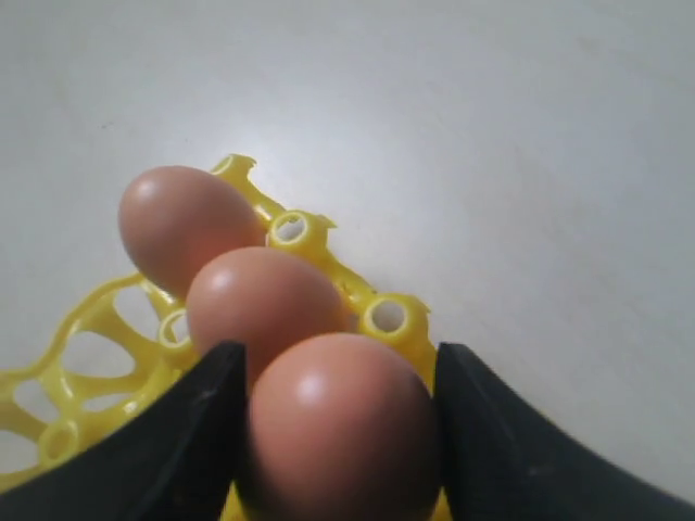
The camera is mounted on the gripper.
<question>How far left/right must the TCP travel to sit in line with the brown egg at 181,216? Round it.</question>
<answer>left 0.05 metres</answer>
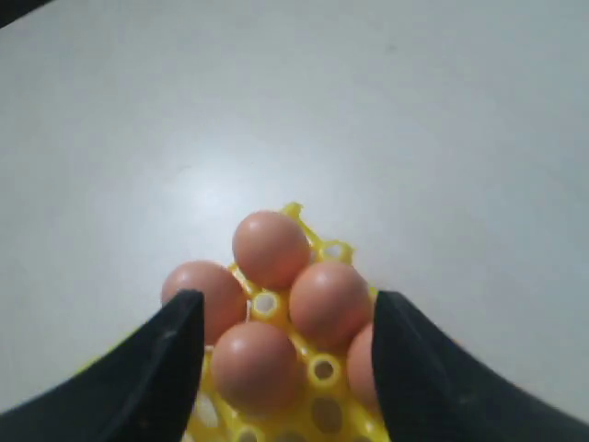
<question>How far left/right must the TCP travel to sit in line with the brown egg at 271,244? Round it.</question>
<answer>left 0.01 metres</answer>
